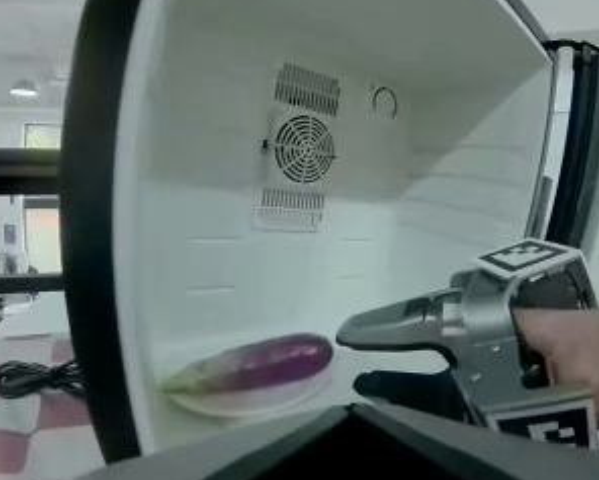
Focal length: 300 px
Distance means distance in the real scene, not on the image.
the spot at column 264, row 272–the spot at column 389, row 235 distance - 22 cm
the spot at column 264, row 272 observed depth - 40 cm
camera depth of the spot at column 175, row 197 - 33 cm
